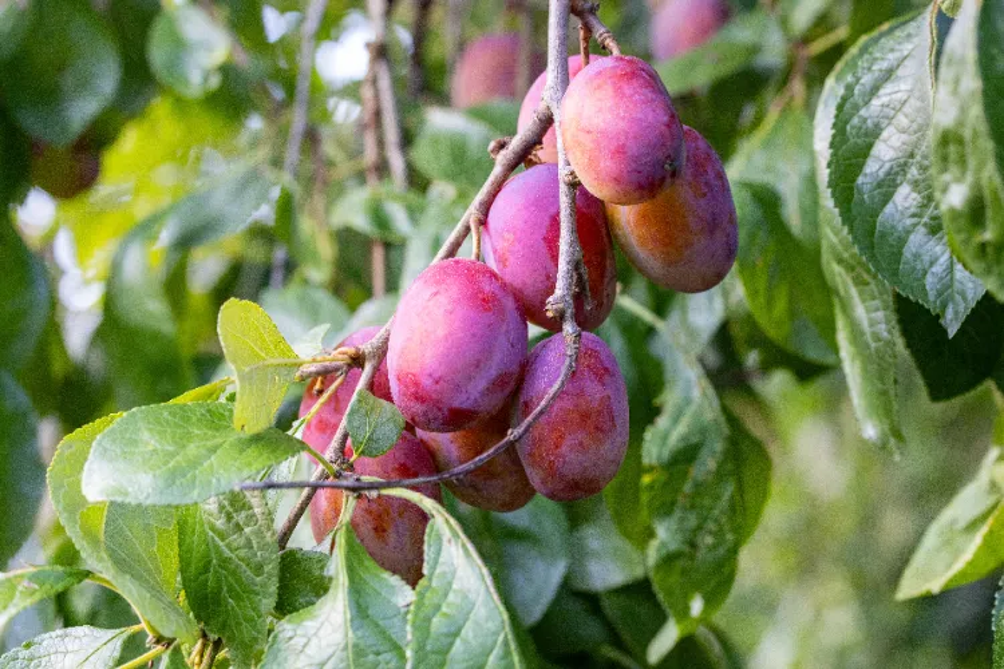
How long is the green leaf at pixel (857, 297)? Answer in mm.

around 105 millimetres

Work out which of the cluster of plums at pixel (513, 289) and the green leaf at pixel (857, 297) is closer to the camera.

the cluster of plums

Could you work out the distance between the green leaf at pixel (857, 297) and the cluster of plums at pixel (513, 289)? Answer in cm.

around 11.3 centimetres

